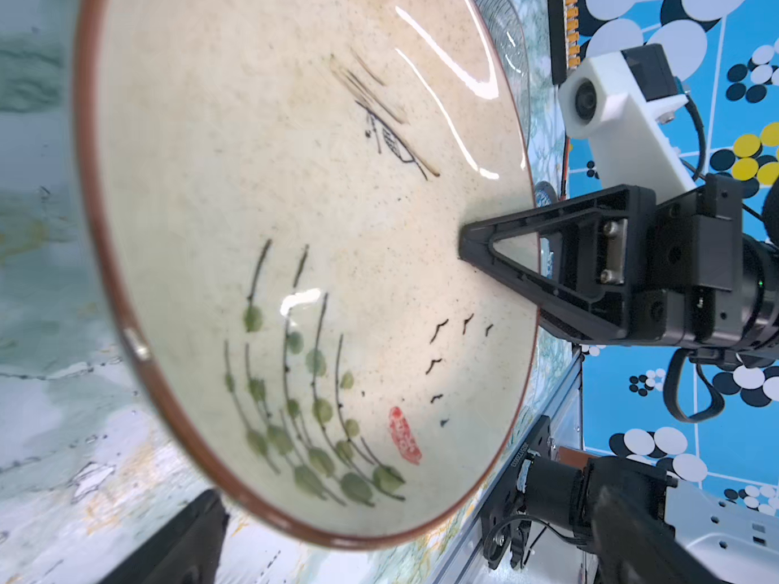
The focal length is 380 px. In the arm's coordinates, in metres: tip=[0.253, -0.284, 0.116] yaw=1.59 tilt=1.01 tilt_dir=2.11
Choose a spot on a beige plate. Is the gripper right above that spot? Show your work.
Beige plate: pixel (300, 128)
Going straight down, the gripper lands at: (195, 420)
Gap right in the picture ≈ -0.001 m
Gap up in the picture ≈ 0.095 m
Picture right, in the arm's axes = (cos(yaw), sin(yaw)) = (cos(1.59), sin(1.59)) = (-0.019, 1.000)
Picture up, in the arm's axes = (-sin(yaw), cos(yaw)) = (-1.000, -0.019)
Move = gap right × picture right + gap up × picture up = -0.001 × (-0.019, 1.000) + 0.095 × (-1.000, -0.019) = (-0.095, -0.003) m
Target = tip + move = (0.253, -0.284) + (-0.095, -0.003) = (0.158, -0.287) m
Distance to move = √((-0.095)² + (-0.003)²) = 0.095 m
Lined up (within 0.02 m)? 0.095 ≥ 0.02, so no
